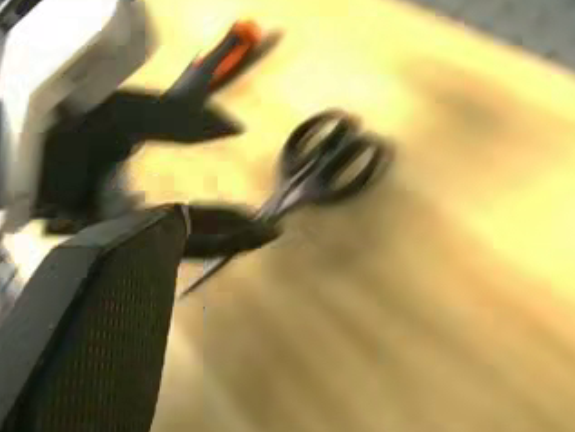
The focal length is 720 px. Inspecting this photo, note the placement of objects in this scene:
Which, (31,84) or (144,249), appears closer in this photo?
(144,249)

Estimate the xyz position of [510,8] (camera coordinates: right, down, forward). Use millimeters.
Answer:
(131, -122, 398)

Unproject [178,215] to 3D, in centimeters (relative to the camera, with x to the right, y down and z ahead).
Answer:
(-1.6, 0.0, 11.0)

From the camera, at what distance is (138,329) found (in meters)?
0.09

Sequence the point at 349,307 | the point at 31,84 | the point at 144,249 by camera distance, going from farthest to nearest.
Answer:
the point at 349,307
the point at 31,84
the point at 144,249

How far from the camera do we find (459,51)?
388 mm

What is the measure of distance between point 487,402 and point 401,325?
0.05 meters

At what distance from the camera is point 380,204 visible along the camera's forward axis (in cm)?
37.4

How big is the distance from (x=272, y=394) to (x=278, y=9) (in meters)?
0.28

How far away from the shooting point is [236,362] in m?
0.36

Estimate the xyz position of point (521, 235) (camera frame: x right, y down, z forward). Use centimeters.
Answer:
(11.0, 0.9, 32.7)

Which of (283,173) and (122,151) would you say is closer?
(122,151)

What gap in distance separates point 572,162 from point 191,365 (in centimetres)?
21.5

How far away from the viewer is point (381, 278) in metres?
0.35

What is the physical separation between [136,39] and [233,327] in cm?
16.5

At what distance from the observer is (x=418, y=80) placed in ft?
1.31

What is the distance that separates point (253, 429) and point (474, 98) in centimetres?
20.0

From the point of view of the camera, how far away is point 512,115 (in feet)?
1.16

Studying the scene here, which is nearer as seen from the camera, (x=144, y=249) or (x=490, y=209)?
(x=144, y=249)

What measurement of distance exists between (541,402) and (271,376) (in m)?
0.13

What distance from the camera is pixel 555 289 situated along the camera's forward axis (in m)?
0.31

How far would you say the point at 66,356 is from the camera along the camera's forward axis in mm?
72

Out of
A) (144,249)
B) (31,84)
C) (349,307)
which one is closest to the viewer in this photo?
(144,249)
